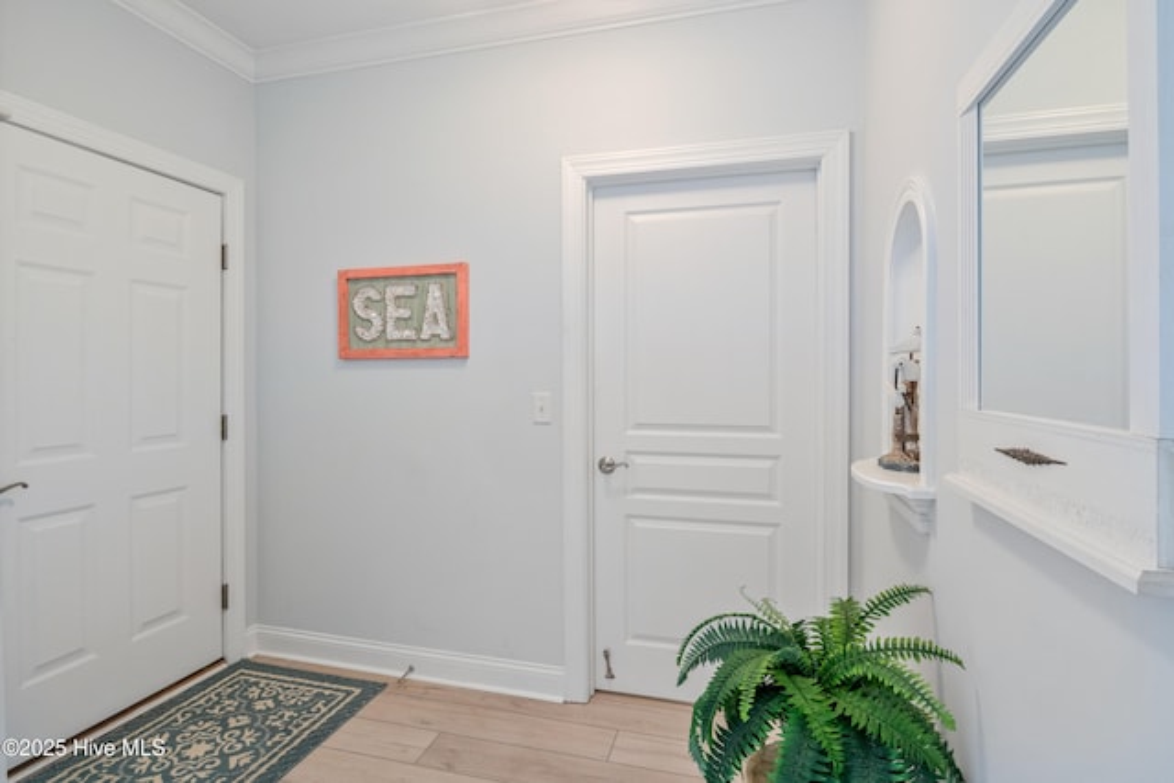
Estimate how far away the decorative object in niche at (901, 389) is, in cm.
145.3
